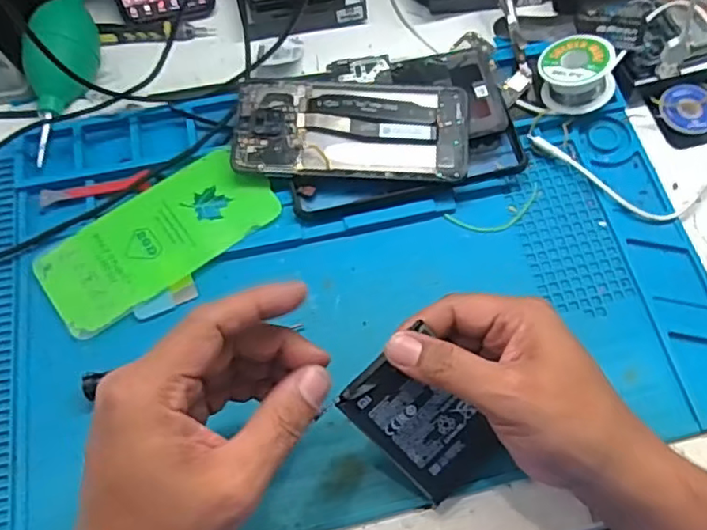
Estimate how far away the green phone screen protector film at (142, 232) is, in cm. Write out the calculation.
Edge pixels: (52, 307), (268, 180)
Real size across the line of sight: about 17.1 cm
Size in pixels = sqrt((268 - 52)^2 + (307 - 180)^2) = 251 px
Focal length: about 610 px
Distance = focal length * real size / size in pixels = 610 * 17.1 / 251 = 41.6 cm
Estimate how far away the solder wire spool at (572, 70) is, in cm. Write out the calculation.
Edge pixels: (535, 65), (616, 65)
Real size across the line of sight: about 6.1 cm
Size in pixels = 616 - 535 = 81 px
Distance = focal length * real size / size in pixels = 610 * 6.1 / 81 = 45.9 cm
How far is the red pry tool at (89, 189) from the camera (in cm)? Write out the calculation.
Edge pixels: (39, 201), (148, 178)
Real size across the line of sight: about 7.8 cm
Size in pixels = sqrt((148 - 39)^2 + (201 - 178)^2) = 111 px
Distance = focal length * real size / size in pixels = 610 * 7.8 / 111 = 42.9 cm
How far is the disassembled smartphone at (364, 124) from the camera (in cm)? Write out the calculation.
Edge pixels: (234, 126), (468, 135)
Real size across the line of sight: about 16.5 cm
Size in pixels = sqrt((468 - 234)^2 + (135 - 126)^2) = 234 px
Distance = focal length * real size / size in pixels = 610 * 16.5 / 234 = 43.0 cm
